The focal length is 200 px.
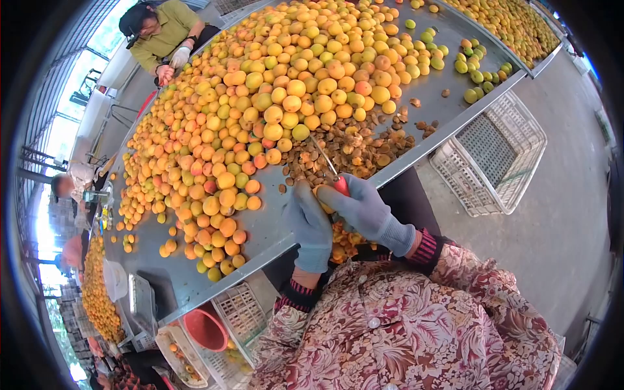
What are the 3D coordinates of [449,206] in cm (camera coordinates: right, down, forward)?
(54.5, -0.4, 71.4)

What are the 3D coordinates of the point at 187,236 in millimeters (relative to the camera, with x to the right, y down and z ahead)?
(-375, 82, 477)

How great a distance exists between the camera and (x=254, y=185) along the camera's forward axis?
0.471 meters

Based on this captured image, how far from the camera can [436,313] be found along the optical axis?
15.7 cm

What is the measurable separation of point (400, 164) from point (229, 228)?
1.377 ft

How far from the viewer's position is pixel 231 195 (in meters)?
0.455

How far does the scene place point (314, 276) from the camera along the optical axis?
0.961ft

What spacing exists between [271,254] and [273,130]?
28.1 centimetres

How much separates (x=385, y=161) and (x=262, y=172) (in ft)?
0.985

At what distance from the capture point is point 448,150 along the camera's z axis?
0.575m

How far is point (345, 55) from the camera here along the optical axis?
0.413 metres

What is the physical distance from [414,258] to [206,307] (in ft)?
2.617

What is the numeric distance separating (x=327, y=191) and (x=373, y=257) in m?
0.208

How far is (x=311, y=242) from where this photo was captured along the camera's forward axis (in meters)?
0.284

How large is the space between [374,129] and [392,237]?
303mm

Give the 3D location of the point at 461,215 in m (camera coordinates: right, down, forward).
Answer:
(0.605, 0.032, 0.695)

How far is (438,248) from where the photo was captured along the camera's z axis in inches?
9.18

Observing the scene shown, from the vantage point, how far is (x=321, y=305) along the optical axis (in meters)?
0.264
